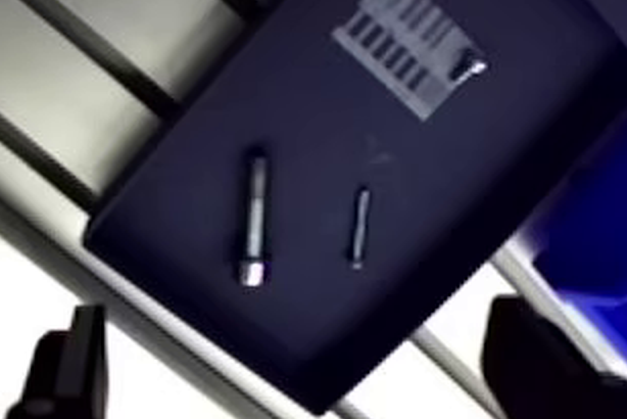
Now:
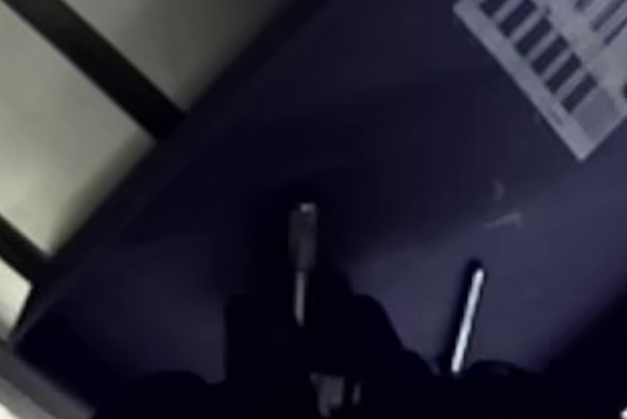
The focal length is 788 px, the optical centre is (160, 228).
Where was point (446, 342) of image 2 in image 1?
[349, 239]
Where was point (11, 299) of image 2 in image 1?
[76, 226]
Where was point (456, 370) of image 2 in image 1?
[357, 257]
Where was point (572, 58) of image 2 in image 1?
[410, 58]
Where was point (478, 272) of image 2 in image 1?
[365, 193]
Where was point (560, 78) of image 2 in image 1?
[404, 71]
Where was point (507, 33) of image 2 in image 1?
[366, 47]
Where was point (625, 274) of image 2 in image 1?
[469, 193]
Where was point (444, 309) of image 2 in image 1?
[345, 217]
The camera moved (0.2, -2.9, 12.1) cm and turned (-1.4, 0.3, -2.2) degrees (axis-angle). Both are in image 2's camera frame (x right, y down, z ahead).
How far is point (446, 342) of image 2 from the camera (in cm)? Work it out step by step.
In image 1: (349, 239)
Lens distortion: too large to triangulate
Estimated depth: about 18.9 cm
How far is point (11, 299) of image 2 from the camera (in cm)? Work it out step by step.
In image 1: (76, 226)
Lens distortion: small
Corrected for the turn = (76, 226) rotated by (1.4, -0.3, 2.2) degrees = (72, 203)
Disparity in y = 203 - 299 = -96 px
Pixels from centre = 203 - 228 = -25 px
Depth = (focal length * move down - pixels from centre * move ahead) / disparity = (788 * (-2.9) - (-25) * 12.1) / (-96) = (-2285.2 - (-302.5)) / (-96) = -1982.7 / (-96) = 20.7 cm
